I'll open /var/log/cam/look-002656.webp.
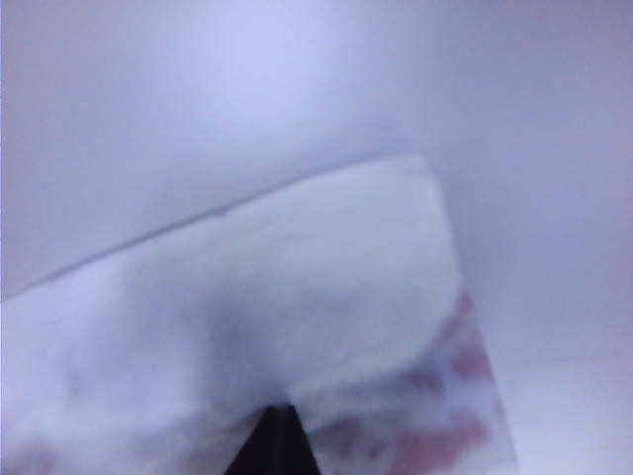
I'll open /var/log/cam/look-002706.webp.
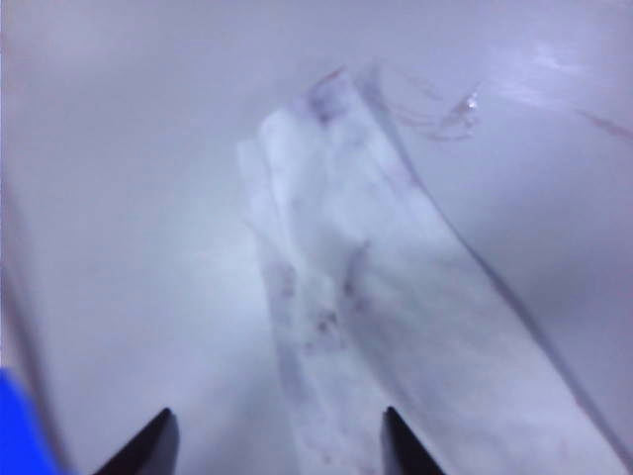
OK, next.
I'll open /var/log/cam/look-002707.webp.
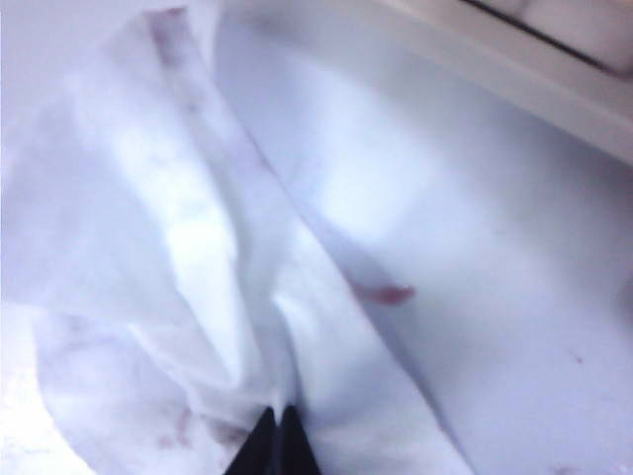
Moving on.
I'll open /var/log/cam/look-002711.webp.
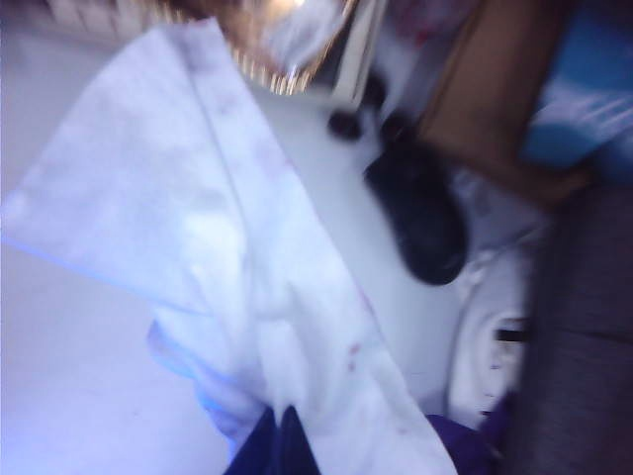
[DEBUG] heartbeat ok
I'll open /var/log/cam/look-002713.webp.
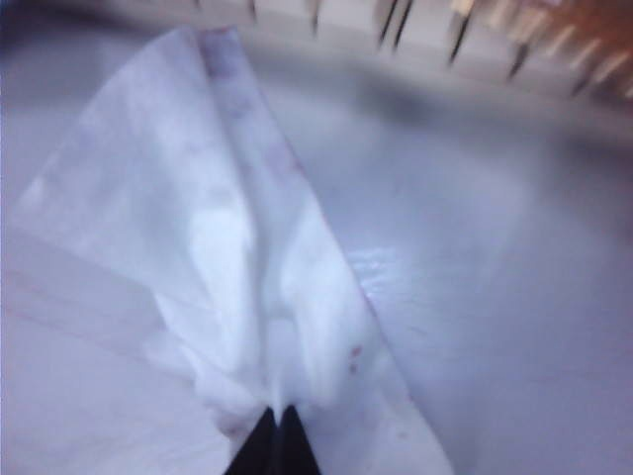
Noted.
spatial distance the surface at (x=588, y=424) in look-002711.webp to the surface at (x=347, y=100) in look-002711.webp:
28.3 cm
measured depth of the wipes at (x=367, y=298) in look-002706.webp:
15.2 cm
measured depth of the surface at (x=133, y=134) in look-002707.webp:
12.1 cm
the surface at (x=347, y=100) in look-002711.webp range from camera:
36.7 cm
